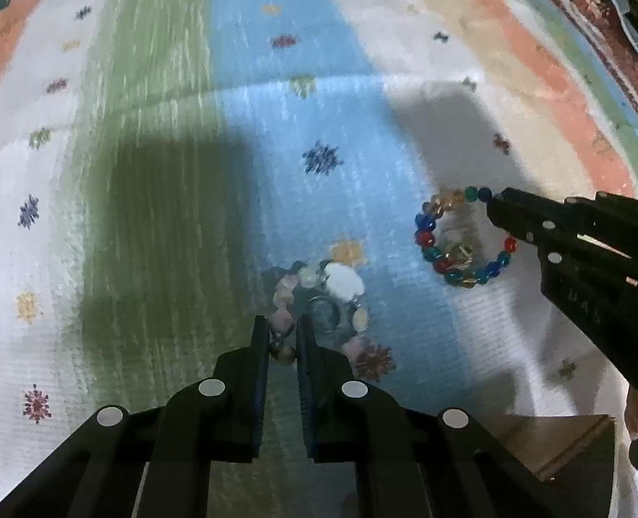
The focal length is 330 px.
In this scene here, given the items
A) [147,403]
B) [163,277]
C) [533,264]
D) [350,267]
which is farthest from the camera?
[533,264]

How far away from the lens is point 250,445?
0.221 ft

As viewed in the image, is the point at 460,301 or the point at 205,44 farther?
the point at 205,44

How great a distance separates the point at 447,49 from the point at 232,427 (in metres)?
0.312

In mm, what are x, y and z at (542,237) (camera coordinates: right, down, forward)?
(111, -9, 134)

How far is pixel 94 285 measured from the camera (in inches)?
5.58

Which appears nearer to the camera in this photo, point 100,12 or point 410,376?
point 410,376

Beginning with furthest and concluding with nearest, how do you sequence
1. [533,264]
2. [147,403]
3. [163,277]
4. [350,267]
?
[533,264], [350,267], [163,277], [147,403]

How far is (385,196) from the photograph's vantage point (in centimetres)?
18.6

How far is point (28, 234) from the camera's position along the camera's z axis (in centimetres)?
13.9

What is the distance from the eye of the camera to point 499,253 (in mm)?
188

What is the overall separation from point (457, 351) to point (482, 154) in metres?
0.135

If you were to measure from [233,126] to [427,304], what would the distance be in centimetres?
15.4

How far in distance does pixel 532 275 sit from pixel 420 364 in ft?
0.341

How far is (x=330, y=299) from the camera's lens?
0.165 metres

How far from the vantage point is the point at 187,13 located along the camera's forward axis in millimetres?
209

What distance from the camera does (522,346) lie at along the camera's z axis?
0.176m

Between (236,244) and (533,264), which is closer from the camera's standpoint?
(236,244)

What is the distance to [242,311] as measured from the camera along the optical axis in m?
0.155

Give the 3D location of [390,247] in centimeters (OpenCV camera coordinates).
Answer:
(4.0, -0.6, 17.9)

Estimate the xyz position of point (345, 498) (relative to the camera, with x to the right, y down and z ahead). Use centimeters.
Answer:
(1.8, 12.4, 13.7)

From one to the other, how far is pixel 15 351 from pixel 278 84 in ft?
0.782

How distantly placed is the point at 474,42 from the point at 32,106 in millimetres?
407
